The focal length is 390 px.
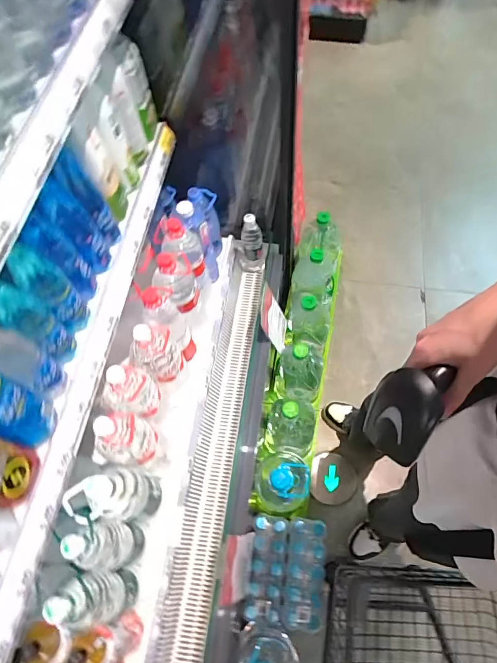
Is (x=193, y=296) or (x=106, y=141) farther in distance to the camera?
(x=193, y=296)

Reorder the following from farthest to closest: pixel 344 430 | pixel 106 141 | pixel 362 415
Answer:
1. pixel 344 430
2. pixel 362 415
3. pixel 106 141

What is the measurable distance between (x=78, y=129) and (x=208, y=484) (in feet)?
2.725

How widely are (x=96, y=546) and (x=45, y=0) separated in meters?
0.816

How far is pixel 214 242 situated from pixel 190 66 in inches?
17.77

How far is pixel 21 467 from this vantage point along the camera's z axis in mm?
595

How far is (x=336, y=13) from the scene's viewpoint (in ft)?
7.557

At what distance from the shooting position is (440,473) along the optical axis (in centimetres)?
48.5

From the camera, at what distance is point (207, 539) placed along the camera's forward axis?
3.217ft

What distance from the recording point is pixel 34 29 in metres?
0.589

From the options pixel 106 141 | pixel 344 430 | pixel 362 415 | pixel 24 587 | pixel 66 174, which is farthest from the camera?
pixel 344 430

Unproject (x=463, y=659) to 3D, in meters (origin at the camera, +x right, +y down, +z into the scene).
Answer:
(0.441, 0.673, 0.711)

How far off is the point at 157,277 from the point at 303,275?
2.180ft

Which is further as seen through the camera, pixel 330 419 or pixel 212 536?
pixel 330 419

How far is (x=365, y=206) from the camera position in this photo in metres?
1.894

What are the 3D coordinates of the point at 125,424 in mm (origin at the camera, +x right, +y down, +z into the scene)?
(-232, 182, 766)

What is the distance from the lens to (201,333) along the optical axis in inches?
45.16

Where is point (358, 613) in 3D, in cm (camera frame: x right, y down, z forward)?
(23.8, 60.9, 77.6)

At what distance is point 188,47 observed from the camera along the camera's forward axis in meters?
1.133

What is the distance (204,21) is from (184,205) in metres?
0.600

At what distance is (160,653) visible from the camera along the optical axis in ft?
2.754

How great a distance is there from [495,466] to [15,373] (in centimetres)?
65.5

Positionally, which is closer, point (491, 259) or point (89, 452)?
point (89, 452)
